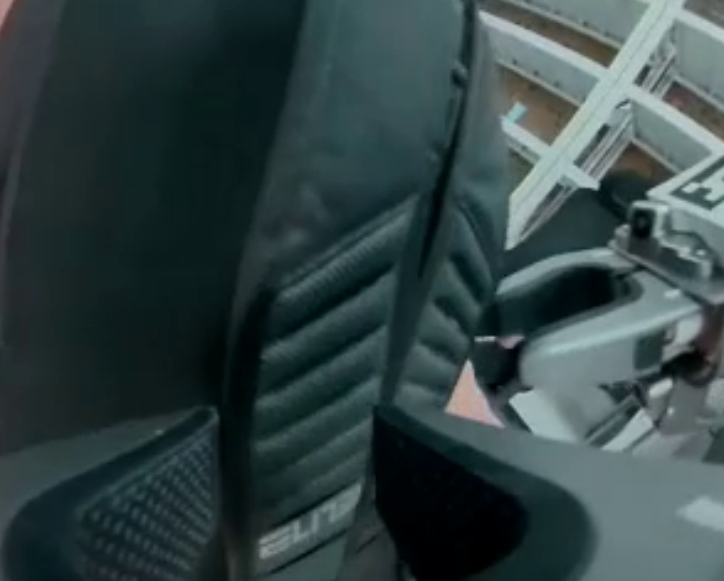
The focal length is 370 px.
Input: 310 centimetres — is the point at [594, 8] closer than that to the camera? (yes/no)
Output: Yes
